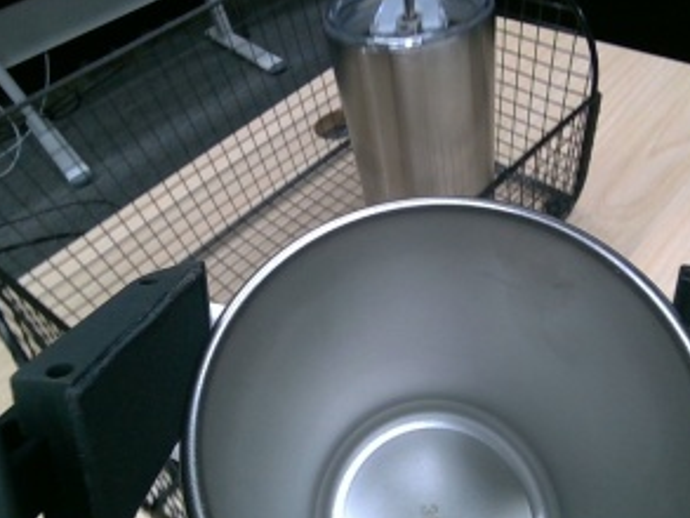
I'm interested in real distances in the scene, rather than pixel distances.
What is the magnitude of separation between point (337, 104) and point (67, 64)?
6.167 feet

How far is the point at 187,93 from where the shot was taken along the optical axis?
1778mm

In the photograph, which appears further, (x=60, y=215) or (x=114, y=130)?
(x=114, y=130)

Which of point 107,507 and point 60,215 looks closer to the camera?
point 107,507

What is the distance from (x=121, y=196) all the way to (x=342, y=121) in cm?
118.5

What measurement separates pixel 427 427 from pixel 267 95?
174.4cm

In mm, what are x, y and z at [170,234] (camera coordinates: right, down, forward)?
(-144, -21, 443)

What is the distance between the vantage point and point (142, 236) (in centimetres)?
45.0

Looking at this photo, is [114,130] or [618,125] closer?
[618,125]

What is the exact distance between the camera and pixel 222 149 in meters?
0.511

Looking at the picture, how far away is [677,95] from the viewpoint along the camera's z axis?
432 millimetres

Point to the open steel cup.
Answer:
(460, 377)

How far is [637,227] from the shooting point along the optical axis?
349 mm

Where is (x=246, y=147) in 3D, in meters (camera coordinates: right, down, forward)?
(-0.094, -0.108, 0.507)

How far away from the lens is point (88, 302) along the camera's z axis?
411 mm

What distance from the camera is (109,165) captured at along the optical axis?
1.622 m

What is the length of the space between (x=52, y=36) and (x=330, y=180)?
167.3cm

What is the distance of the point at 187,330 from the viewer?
0.086 meters
